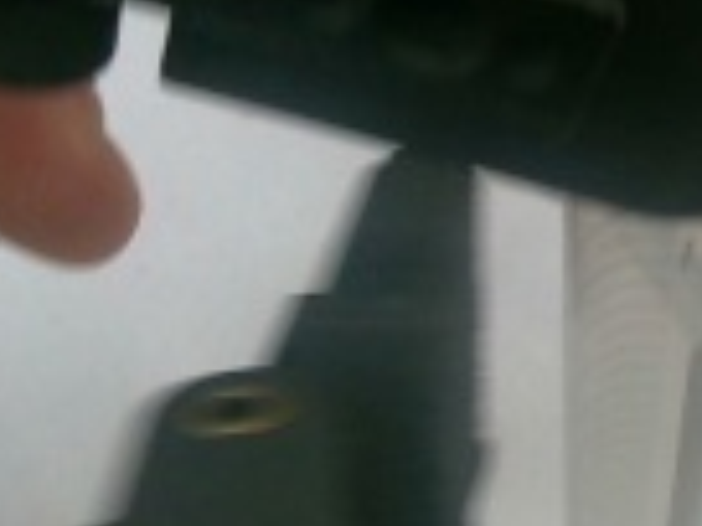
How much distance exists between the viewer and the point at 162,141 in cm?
29.8

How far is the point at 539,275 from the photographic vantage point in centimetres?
25.0

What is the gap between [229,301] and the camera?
25.8cm

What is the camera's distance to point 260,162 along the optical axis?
0.946ft
